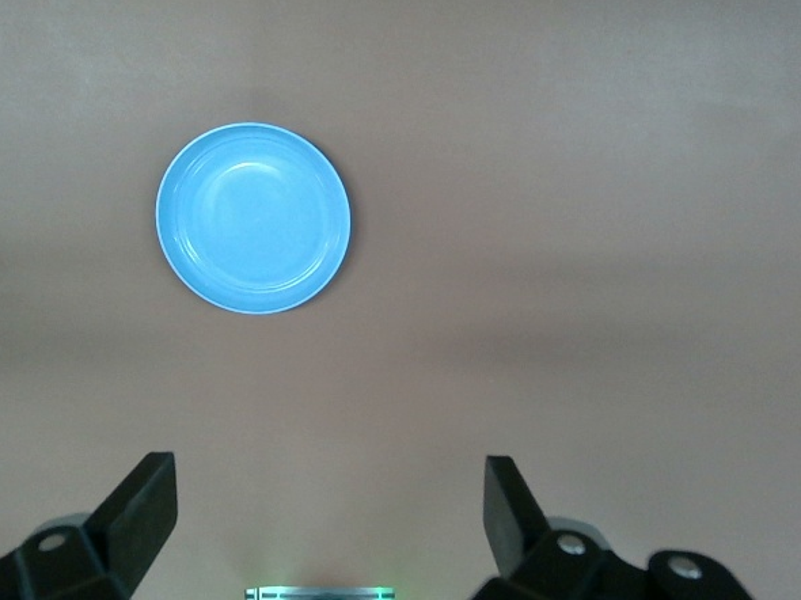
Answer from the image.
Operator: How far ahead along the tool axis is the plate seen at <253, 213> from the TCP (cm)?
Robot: 40.2cm
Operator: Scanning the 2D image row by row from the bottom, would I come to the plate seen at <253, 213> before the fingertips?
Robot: no
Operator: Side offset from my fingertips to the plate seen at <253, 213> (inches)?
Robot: 4.3in left
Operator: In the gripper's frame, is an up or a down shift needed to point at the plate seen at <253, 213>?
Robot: up
